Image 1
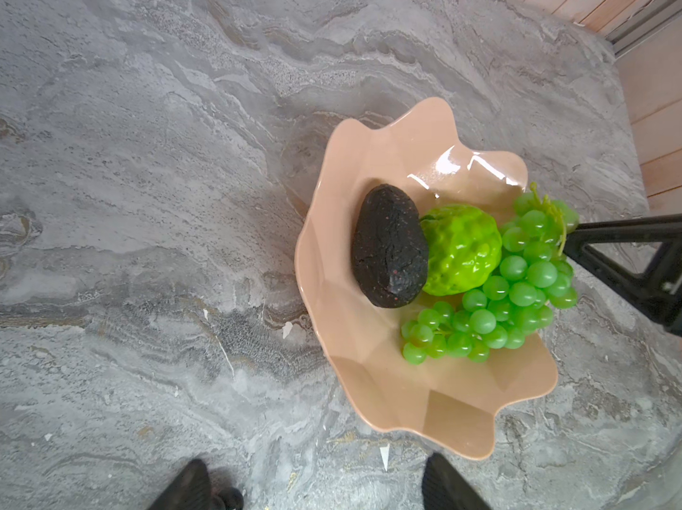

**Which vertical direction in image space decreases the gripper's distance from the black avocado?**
Up

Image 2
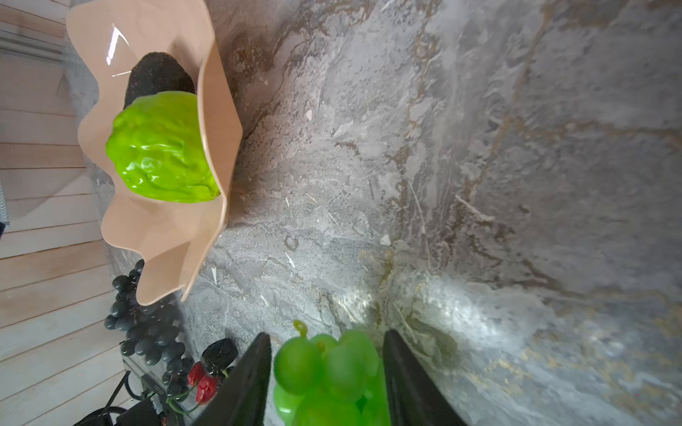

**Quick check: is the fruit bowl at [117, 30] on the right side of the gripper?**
No

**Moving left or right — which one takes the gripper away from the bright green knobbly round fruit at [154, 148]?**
Right

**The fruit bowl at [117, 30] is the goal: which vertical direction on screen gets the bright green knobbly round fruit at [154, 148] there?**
Up

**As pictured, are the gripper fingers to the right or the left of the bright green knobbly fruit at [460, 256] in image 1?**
Left

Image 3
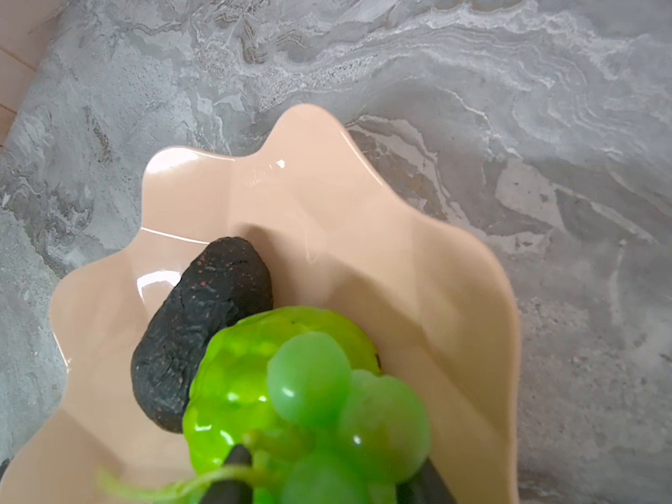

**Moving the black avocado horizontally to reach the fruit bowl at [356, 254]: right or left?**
Right

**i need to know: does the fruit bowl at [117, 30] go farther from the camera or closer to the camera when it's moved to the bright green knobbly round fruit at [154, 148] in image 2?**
Closer

